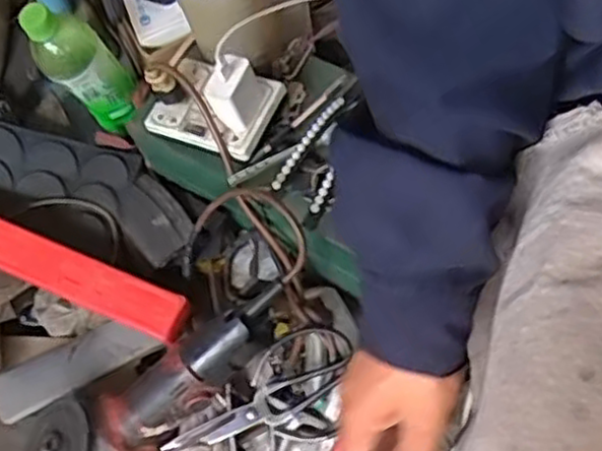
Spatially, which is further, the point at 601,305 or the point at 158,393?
the point at 158,393

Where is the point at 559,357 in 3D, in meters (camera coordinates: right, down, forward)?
(0.116, 0.059, 0.332)

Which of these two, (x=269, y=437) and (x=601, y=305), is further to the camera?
(x=269, y=437)

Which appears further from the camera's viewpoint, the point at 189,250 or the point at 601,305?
the point at 189,250

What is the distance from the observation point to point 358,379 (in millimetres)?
445

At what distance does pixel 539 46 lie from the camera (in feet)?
1.16

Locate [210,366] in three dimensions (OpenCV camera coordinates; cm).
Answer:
(-7.8, 12.2, 64.3)

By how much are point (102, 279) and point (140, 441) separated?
0.510 ft

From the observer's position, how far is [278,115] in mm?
689

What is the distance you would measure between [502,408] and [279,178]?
13.69 inches

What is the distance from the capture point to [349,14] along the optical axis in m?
0.42

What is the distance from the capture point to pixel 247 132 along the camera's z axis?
655 millimetres

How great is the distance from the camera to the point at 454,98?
0.38m

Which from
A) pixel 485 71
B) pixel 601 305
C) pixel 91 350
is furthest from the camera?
pixel 91 350

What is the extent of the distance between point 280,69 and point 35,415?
41.2cm

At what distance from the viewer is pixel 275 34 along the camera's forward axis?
688 millimetres

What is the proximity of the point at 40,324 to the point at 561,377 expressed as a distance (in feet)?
1.94

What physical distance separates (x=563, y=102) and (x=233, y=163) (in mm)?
323

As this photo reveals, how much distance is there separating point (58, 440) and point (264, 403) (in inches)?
7.44

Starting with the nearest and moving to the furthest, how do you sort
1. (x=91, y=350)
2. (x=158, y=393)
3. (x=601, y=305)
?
(x=601, y=305)
(x=158, y=393)
(x=91, y=350)

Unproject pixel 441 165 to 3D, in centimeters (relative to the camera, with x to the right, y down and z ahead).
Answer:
(7.7, -3.3, 40.8)

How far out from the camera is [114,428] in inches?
26.08

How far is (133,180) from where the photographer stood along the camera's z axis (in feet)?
2.58
